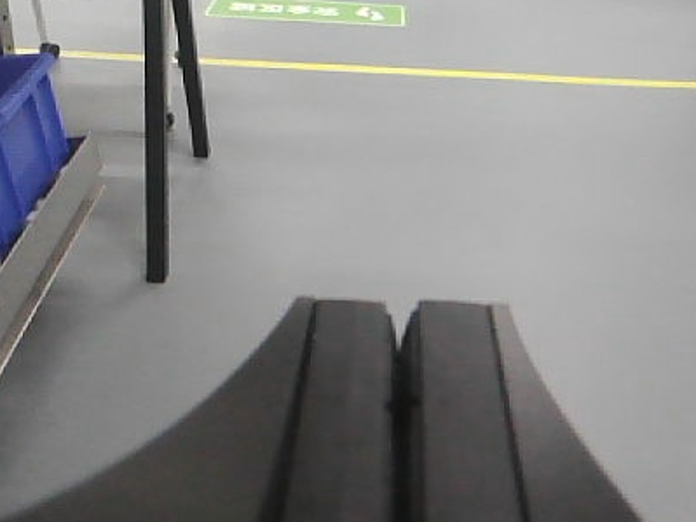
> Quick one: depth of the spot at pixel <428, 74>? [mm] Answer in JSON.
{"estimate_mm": 2783}
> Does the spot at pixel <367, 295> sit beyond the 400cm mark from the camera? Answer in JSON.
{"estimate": false}
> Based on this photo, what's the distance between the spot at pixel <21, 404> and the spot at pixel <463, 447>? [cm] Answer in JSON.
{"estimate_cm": 147.0}
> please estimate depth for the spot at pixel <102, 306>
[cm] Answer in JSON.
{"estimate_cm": 167.4}
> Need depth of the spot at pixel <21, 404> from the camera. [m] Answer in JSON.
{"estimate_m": 1.446}
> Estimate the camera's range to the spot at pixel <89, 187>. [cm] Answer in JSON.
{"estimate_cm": 143.3}
